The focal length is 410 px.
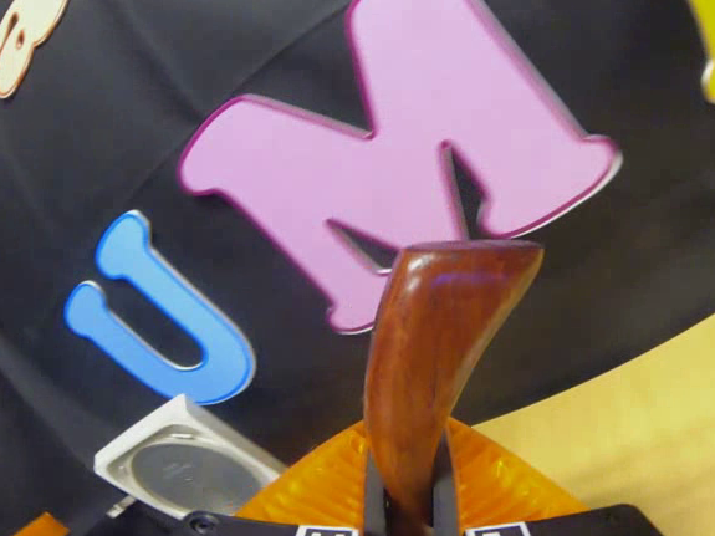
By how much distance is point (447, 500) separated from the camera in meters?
0.088

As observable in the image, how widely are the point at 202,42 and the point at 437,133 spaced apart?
0.262m

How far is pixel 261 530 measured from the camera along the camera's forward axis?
71 mm

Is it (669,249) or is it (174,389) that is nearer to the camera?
(669,249)

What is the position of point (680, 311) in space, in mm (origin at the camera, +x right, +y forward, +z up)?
(465, 438, -80)

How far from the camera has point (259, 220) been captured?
1.352 feet

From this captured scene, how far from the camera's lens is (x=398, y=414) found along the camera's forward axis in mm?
94

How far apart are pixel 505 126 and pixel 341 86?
0.163 metres

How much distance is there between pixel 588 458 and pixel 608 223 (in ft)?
1.140

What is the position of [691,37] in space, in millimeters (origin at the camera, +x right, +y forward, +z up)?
(345, 235, 273)

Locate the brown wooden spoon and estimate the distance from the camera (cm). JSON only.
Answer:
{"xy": [435, 338], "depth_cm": 8.7}

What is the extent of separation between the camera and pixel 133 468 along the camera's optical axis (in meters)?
0.364

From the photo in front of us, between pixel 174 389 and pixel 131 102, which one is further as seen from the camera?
pixel 174 389

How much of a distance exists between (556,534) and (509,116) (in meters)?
0.372

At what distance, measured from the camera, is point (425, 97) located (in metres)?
0.330

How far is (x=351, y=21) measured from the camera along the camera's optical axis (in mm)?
296

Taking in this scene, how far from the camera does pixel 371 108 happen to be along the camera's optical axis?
1.115ft

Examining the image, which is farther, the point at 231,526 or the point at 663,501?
the point at 663,501
